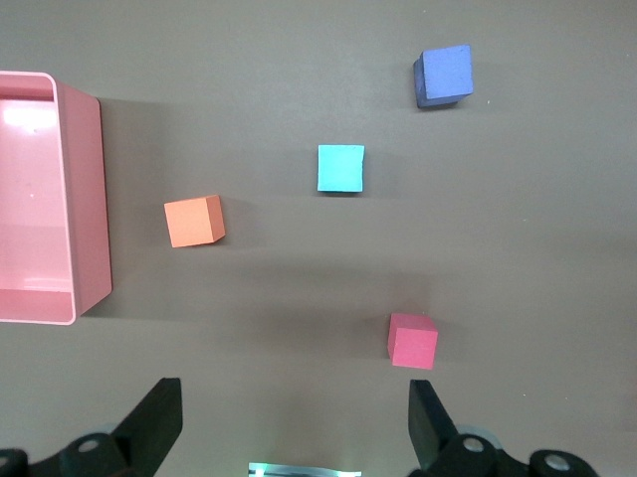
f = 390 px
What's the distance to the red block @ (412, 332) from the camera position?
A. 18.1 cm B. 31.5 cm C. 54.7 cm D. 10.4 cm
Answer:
C. 54.7 cm
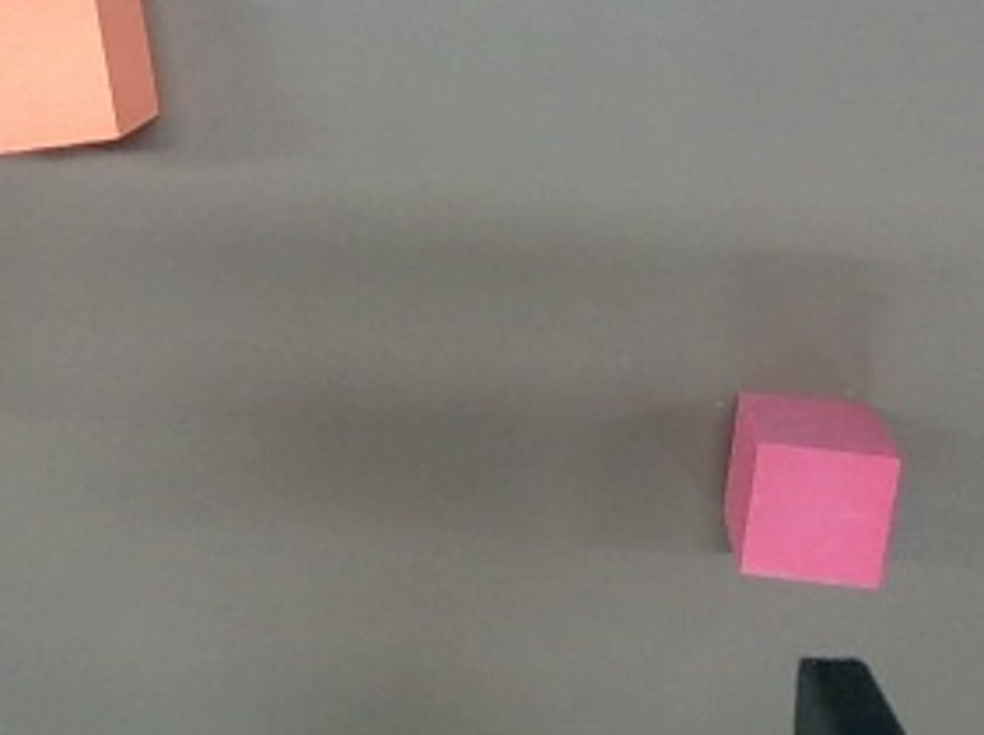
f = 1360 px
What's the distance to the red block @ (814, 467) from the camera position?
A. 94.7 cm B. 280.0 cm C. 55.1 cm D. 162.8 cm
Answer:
C. 55.1 cm
